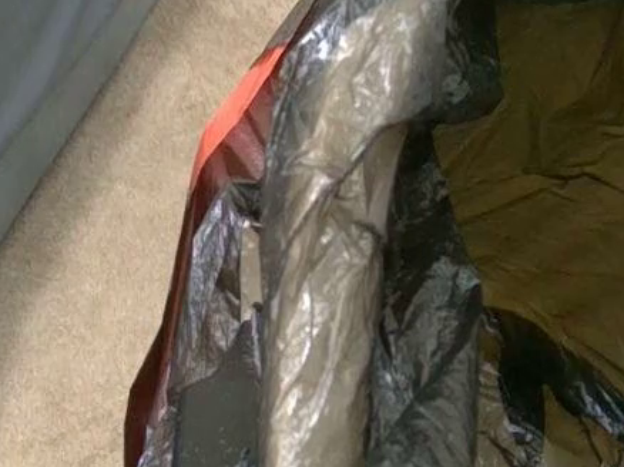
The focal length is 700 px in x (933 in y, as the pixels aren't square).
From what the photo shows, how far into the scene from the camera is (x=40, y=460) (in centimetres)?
49.8

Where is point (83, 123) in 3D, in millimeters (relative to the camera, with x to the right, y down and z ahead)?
(-250, -90, 747)

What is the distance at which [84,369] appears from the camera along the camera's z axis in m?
0.548

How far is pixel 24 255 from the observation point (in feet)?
2.073

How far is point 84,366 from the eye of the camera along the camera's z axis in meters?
0.550

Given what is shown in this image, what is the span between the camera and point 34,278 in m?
0.611

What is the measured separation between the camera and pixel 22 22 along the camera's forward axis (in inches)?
23.20

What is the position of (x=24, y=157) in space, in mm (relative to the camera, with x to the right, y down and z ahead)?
(-276, -55, 650)

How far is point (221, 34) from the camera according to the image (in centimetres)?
85.5

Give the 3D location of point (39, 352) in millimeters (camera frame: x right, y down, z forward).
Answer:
(-228, 75, 558)

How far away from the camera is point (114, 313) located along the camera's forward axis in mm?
585

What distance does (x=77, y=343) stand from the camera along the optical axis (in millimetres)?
565
